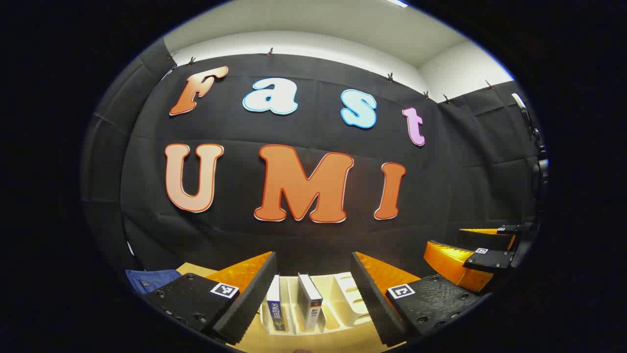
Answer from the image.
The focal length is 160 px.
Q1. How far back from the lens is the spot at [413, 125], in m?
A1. 0.727 m

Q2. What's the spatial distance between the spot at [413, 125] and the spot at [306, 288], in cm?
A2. 100.4 cm

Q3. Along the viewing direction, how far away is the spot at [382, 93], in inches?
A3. 27.2 in

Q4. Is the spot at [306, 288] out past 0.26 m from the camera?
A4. yes

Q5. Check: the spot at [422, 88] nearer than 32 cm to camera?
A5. no

